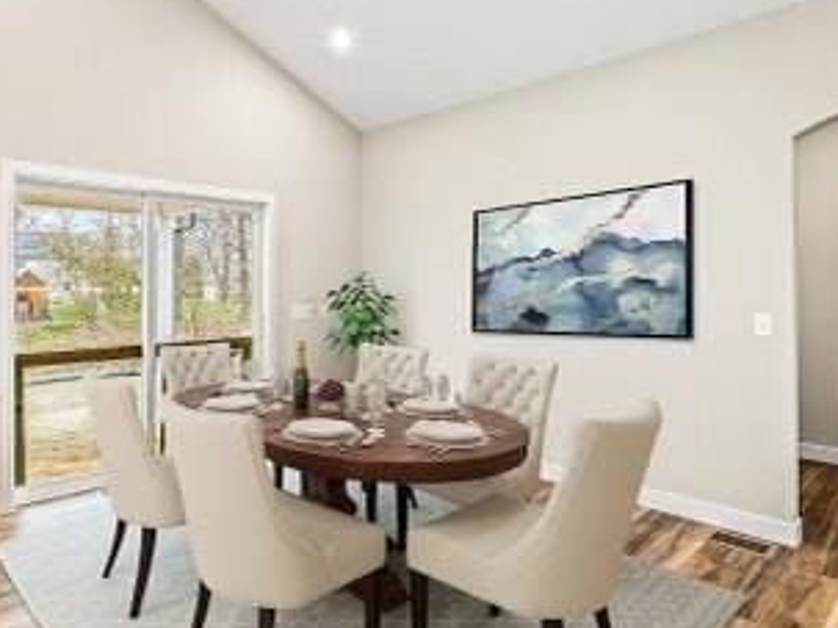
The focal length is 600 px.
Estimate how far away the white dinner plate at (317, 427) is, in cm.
237.9
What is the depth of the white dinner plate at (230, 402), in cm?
289.3
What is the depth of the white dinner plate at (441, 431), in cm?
229.9
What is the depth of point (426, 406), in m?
2.789
